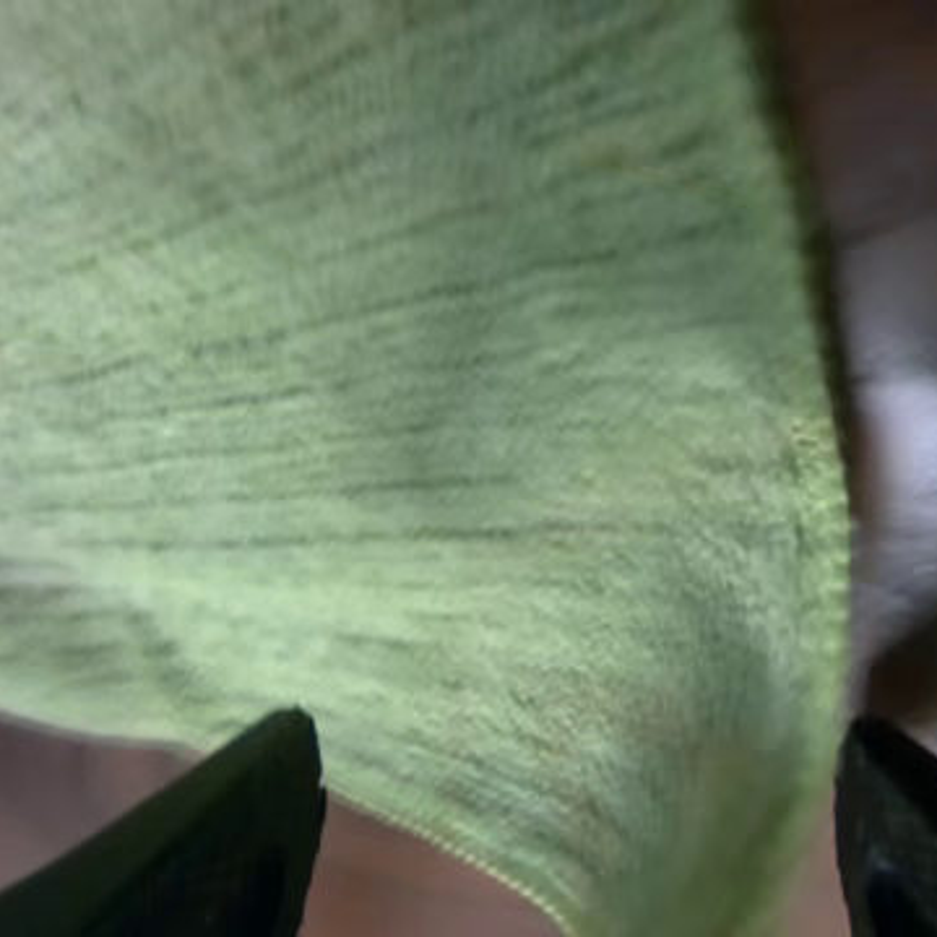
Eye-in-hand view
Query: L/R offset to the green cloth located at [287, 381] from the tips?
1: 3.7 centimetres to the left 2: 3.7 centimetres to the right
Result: 1: 3.7 centimetres to the left
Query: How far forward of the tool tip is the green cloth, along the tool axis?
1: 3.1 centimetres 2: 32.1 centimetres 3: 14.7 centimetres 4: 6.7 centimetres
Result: 1: 3.1 centimetres
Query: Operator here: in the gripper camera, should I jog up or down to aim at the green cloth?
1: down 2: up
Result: 2: up
